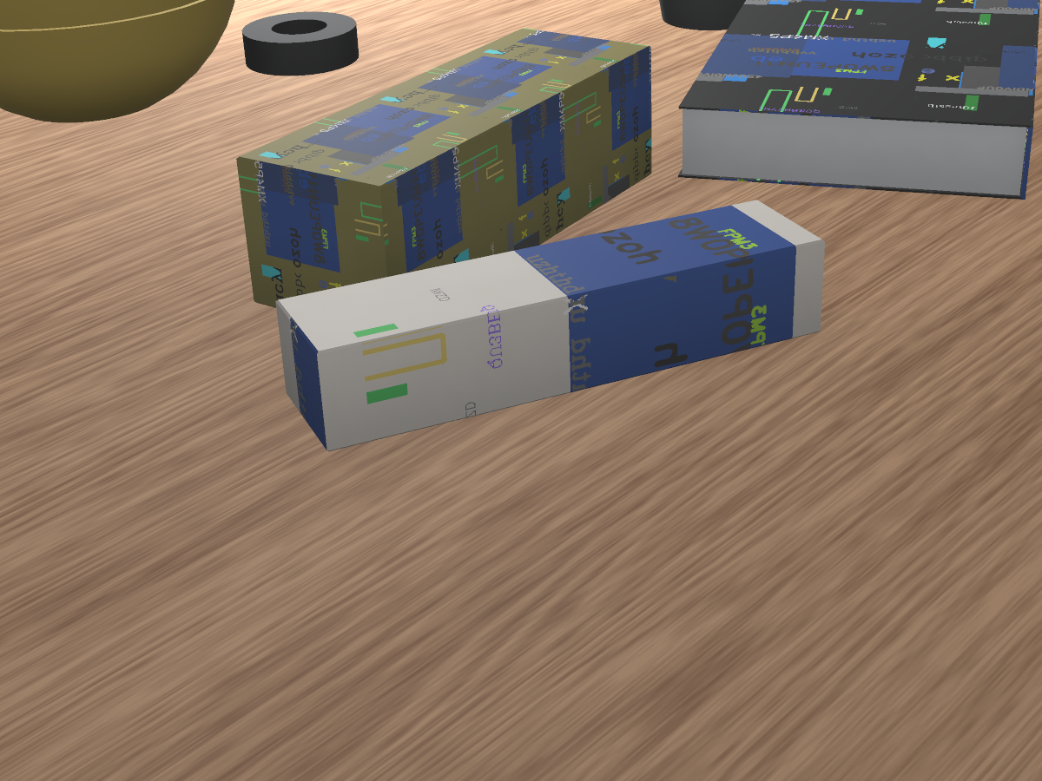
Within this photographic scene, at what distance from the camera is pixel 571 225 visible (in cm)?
72.4

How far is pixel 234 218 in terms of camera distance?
746 millimetres

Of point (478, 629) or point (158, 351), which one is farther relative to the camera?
point (158, 351)

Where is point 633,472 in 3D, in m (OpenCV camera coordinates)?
(0.036, 0.026, 0.535)

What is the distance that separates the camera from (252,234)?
2.124 feet

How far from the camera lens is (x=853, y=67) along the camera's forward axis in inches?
31.39

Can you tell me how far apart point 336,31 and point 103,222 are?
248mm

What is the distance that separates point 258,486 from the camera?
0.54 meters

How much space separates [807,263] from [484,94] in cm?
16.7

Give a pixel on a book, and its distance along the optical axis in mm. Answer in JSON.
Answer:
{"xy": [869, 96], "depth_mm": 757}

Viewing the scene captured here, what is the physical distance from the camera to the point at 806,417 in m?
0.56

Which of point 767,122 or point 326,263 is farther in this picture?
point 767,122

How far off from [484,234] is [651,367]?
108 millimetres

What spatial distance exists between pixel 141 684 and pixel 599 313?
0.21m

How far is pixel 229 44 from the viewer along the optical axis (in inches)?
39.25

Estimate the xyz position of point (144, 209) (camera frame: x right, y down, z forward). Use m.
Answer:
(-0.172, -0.083, 0.760)

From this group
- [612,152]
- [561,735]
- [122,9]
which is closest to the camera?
[561,735]

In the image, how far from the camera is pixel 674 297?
0.59 metres
